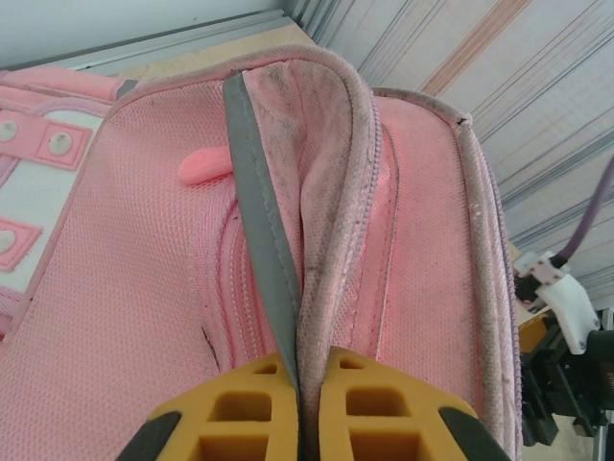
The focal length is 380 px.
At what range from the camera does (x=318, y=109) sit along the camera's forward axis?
108mm

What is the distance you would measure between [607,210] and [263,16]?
0.618 meters

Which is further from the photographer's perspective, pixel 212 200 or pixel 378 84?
pixel 378 84

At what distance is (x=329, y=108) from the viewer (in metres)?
0.104

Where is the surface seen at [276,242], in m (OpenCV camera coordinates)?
(-0.006, 0.003, 0.086)

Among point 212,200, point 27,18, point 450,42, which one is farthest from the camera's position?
point 450,42

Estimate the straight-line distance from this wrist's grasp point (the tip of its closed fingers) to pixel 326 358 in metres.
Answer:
0.018

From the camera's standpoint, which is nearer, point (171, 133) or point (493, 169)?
point (171, 133)

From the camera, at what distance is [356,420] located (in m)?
0.061

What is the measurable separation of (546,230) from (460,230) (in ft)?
2.150

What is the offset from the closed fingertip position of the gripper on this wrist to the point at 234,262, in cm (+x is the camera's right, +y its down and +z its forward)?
(-2.5, -2.4, 3.0)

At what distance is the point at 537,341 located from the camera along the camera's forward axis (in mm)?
312

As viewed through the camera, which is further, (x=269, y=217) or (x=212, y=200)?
(x=212, y=200)

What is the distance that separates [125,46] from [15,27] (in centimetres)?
10.1

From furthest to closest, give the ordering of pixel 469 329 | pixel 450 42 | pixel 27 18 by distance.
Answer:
pixel 450 42, pixel 27 18, pixel 469 329

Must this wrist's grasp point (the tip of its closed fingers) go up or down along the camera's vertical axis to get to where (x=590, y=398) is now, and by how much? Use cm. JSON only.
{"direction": "down", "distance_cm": 8.4}

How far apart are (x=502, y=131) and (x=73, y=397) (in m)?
0.649

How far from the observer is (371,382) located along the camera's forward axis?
7.3 centimetres

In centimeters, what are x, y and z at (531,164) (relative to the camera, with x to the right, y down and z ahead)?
(36.3, -10.5, 59.4)

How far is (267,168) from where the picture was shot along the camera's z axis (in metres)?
0.098

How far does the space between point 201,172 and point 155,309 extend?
0.169 ft

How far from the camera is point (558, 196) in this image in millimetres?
595

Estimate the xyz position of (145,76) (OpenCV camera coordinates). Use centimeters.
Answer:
(-18.0, -17.4, 42.3)

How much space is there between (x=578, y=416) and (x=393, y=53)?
1.873 feet

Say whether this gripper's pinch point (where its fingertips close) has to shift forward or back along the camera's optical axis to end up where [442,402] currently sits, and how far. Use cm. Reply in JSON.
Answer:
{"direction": "back", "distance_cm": 2.9}

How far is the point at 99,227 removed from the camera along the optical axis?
144 millimetres

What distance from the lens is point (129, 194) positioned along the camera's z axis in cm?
14.2
